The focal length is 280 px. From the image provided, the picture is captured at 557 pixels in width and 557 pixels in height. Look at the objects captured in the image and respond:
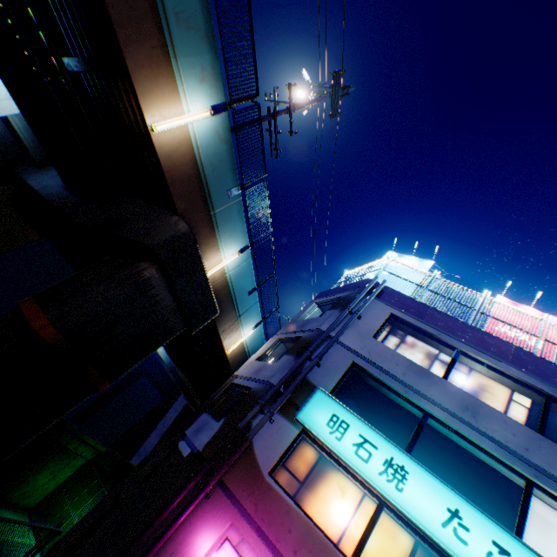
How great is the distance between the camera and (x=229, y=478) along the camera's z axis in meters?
7.89

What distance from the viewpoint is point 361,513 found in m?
7.62

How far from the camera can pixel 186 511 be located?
713cm

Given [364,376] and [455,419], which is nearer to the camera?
[455,419]

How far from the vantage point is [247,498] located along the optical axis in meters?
7.53

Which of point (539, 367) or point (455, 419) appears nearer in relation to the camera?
point (455, 419)

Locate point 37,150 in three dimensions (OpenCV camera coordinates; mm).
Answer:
(-10544, -5625, 12203)

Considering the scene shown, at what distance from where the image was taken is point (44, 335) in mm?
6586

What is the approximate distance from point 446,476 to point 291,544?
483 centimetres

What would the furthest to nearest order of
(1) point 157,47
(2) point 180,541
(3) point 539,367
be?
(3) point 539,367 → (2) point 180,541 → (1) point 157,47

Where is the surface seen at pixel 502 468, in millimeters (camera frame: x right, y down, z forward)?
(6488, 5505, 8062)

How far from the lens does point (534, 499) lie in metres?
7.62

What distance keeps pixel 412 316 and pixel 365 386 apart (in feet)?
12.0

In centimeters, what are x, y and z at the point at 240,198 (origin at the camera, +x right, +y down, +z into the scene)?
(-140, -294, 1030)

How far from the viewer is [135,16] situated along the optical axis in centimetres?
592

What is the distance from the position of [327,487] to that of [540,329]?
10.3 m

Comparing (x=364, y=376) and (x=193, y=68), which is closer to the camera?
(x=193, y=68)

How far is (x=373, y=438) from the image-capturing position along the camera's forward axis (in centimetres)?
831

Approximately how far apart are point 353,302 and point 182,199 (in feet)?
25.6

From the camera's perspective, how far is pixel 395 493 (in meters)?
7.34

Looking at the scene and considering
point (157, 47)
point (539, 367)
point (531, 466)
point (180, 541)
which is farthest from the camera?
point (539, 367)

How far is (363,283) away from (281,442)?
308 inches

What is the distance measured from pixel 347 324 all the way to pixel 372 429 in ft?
12.5
